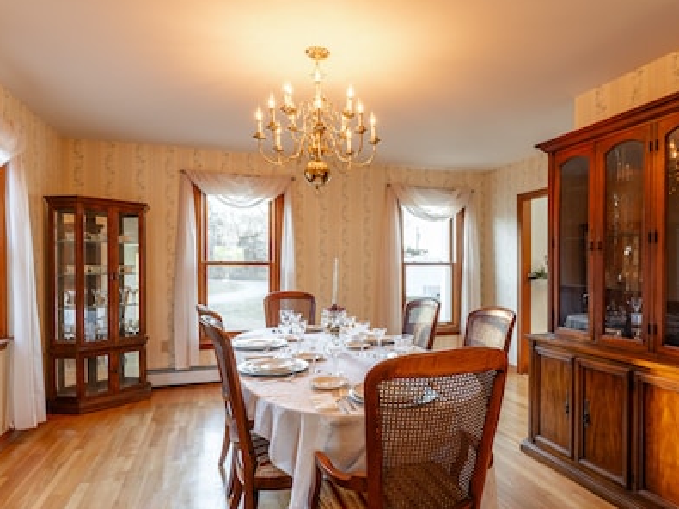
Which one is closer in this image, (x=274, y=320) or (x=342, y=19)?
(x=342, y=19)

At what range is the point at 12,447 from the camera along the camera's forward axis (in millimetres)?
3461

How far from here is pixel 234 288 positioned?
5453mm

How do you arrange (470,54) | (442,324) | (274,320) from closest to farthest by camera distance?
(470,54), (274,320), (442,324)

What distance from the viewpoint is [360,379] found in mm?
2178

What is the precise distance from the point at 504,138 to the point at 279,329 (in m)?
2.81

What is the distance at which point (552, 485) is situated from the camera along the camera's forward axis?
271 cm

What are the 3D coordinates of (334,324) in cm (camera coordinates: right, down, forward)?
(-2, 46, 320)

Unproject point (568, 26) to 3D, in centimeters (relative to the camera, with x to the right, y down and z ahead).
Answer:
(116, -115, 242)

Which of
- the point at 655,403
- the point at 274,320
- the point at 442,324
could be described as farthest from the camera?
the point at 442,324

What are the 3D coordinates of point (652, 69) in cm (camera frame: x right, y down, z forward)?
(187, -110, 280)

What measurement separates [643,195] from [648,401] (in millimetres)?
1071

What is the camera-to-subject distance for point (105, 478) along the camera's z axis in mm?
2937

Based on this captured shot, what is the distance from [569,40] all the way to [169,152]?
393 centimetres

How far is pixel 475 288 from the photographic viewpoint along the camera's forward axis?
5939 mm

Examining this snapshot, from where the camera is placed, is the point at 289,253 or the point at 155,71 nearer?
the point at 155,71

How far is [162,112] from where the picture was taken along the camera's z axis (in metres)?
3.99

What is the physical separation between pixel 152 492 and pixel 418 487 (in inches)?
71.2

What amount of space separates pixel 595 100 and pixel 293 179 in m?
3.15

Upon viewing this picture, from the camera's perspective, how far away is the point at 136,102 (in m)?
3.76

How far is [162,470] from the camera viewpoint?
9.98 ft

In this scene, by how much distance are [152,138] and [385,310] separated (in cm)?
302

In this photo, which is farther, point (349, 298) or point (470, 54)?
point (349, 298)
